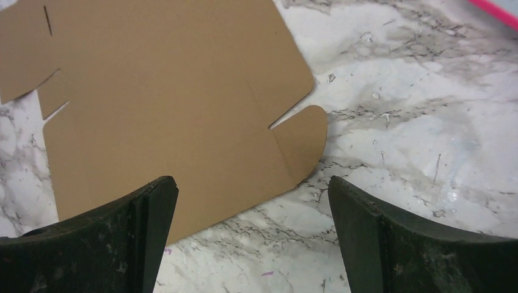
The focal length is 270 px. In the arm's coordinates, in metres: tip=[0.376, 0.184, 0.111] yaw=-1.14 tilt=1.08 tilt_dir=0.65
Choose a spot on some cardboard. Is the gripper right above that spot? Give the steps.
Cardboard: pixel (182, 72)
Going straight down, the gripper lands at: (296, 185)
Offset right in the picture ≈ -0.128 m
Offset up in the picture ≈ 0.128 m
Picture right, in the arm's axes = (cos(yaw), sin(yaw)) = (cos(-1.14), sin(-1.14)) = (0.418, -0.909)
Picture up, in the arm's axes = (-sin(yaw), cos(yaw)) = (0.909, 0.418)
Move = offset right × picture right + offset up × picture up = -0.128 × (0.418, -0.909) + 0.128 × (0.909, 0.418) = (0.063, 0.170) m
New position = tip + move = (0.376, 0.184) + (0.063, 0.170) = (0.439, 0.354) m
Distance to move = √(0.063² + 0.170²) = 0.181 m
Lined up (within 0.02 m)? 0.181 ≥ 0.02, so no
